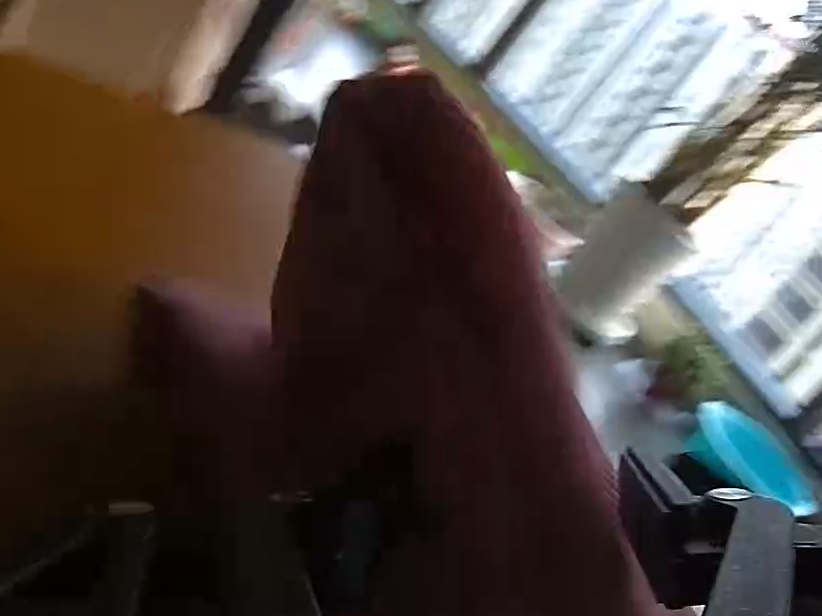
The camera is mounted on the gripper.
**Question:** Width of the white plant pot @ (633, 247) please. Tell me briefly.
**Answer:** Roughly 0.2 m.

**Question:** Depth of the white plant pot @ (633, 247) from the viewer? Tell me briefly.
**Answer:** Somewhere near 1.9 m.

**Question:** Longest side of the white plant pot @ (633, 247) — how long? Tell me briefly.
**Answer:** Around 0.4 m, longest side.

